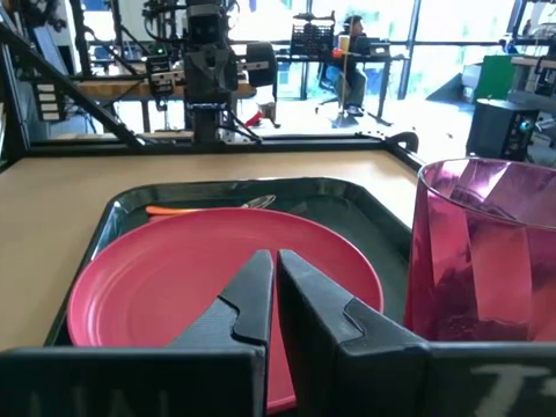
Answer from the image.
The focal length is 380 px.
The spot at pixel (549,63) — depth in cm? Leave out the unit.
481.5

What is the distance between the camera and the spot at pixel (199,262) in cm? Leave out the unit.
39.8

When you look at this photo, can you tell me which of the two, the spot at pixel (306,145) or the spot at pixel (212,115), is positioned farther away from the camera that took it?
spot at pixel (306,145)

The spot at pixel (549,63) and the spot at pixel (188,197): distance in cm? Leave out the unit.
570.5

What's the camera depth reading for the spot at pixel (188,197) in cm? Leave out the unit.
57.0

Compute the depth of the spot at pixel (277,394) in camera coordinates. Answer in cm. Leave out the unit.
26.0

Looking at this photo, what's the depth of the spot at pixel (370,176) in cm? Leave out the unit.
70.4

